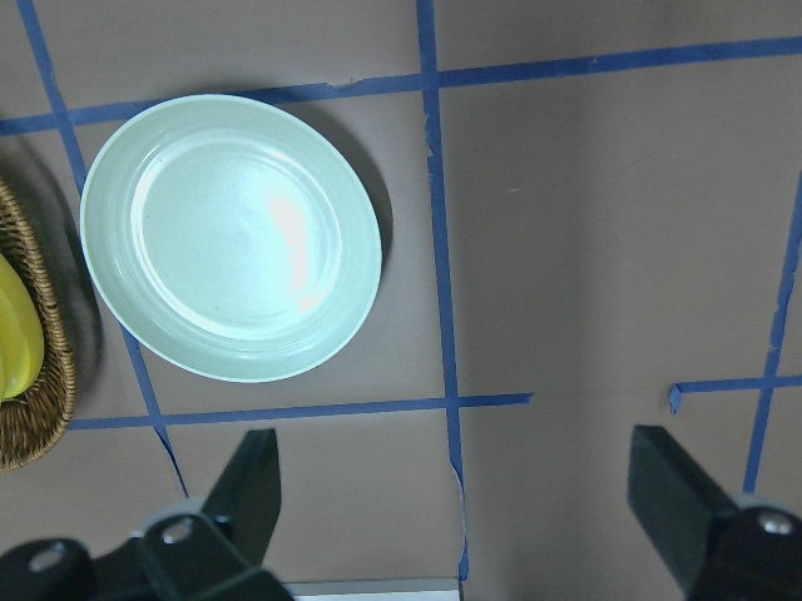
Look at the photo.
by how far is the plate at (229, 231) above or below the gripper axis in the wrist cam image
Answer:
0.034 meters up
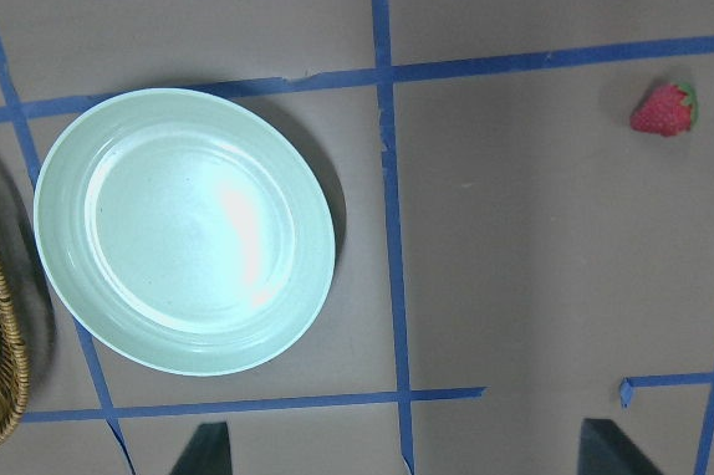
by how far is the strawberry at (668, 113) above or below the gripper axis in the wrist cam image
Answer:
0.103 meters up
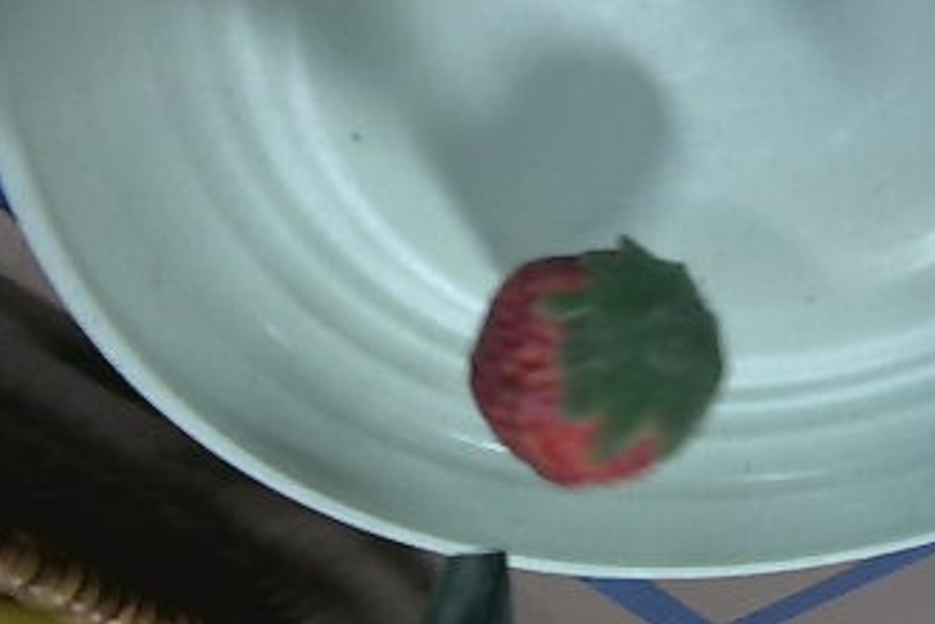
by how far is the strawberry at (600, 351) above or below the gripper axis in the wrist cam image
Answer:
0.028 meters up
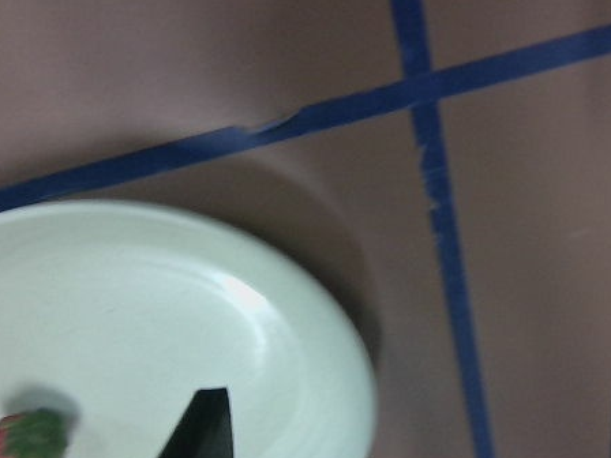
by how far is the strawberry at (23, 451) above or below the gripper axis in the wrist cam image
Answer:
0.061 meters down
